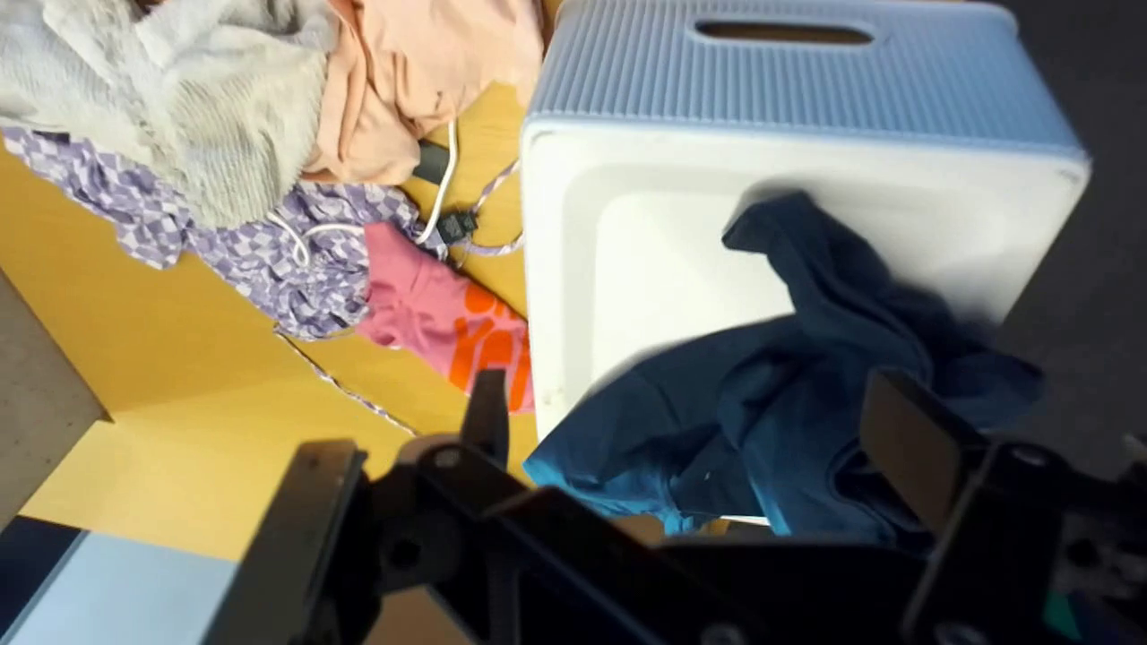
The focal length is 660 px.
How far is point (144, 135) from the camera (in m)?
0.49
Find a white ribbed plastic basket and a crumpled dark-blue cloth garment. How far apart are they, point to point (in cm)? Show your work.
White ribbed plastic basket: at (680, 260), depth ≈ 37.8 cm
Crumpled dark-blue cloth garment: at (789, 384), depth ≈ 40.1 cm
Gap across the image ≈ 10.2 cm
Depth gap = 40.1 − 37.8 = 2.3 cm
Straight-line distance = √(gap across the image² + depth gap²) = √(10.2² + 2.3²) = 10.5 cm
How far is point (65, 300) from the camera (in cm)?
78.3
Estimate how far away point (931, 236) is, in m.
0.33
